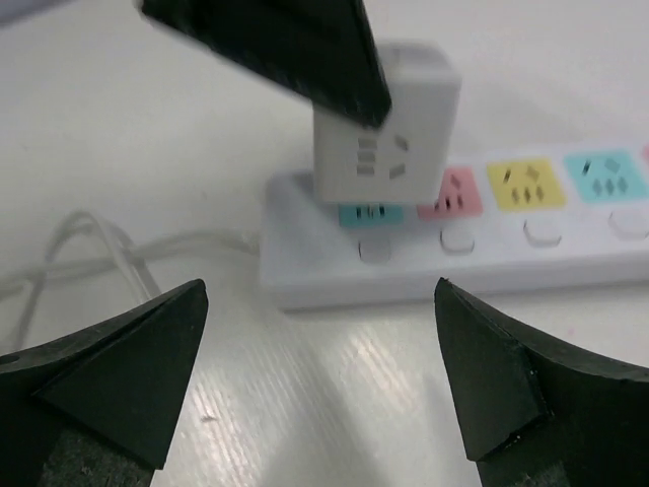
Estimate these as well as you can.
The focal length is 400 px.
> Relative to where the hand is now, is the white power strip left or right?
right
> What lateral offset separates the white plug from the gripper's fingertips (m)?
right 0.030
> If I'm looking through this camera, how far away is the white power strip (m)? Just the number.
0.191
